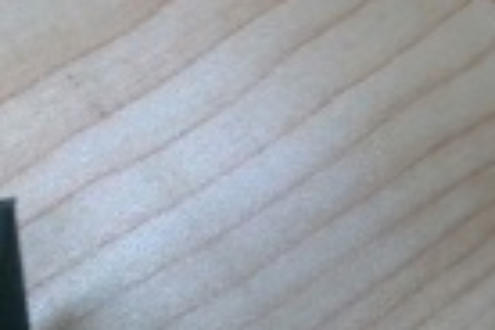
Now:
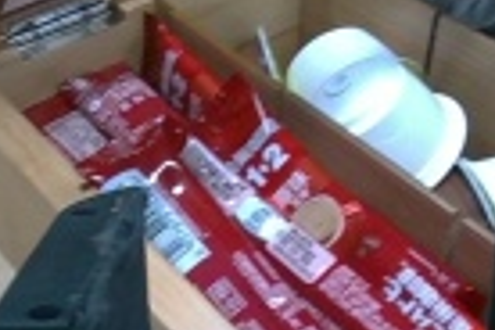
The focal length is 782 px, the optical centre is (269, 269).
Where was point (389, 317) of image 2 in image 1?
out of view
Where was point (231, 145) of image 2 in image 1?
out of view
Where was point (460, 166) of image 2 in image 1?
out of view
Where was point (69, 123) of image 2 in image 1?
out of view
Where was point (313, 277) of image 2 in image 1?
out of view
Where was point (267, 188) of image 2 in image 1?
out of view
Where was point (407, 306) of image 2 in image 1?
out of view
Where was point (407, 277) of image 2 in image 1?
out of view
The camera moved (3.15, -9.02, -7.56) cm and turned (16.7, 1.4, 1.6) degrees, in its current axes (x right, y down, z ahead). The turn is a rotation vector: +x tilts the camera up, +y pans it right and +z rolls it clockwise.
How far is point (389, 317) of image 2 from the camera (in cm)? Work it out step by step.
In image 1: out of view, so can't triangulate
Depth ~ 19.6 cm
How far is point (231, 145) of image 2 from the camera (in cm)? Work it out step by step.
In image 1: out of view, so can't triangulate
Depth ~ 22.3 cm
